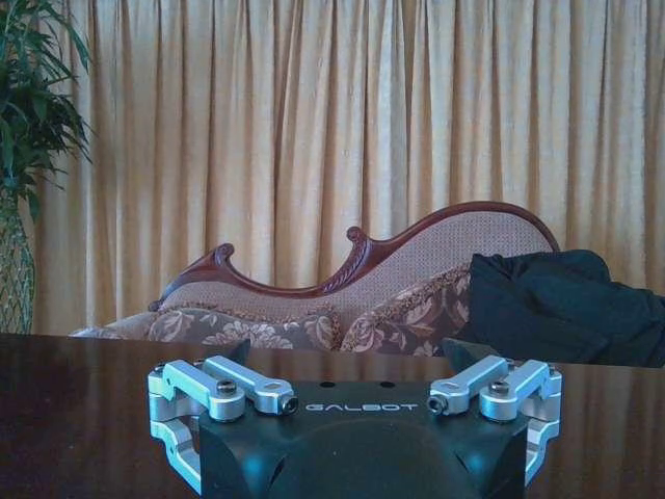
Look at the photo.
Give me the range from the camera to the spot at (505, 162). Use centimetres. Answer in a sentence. The camera sees the spot at (505, 162) at a depth of 210.1 cm.
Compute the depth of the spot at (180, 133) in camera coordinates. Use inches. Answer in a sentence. Measured from the camera, the spot at (180, 133) is 90.3 in away.
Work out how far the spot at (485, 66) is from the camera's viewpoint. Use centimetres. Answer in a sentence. Along the camera's viewing axis, the spot at (485, 66) is 209.1 cm out.
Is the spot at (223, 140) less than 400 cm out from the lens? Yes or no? yes
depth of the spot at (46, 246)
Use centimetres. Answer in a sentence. The depth of the spot at (46, 246) is 243.4 cm.
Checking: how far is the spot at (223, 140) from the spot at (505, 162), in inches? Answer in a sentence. distance from the spot at (223, 140) to the spot at (505, 162) is roughly 59.9 in
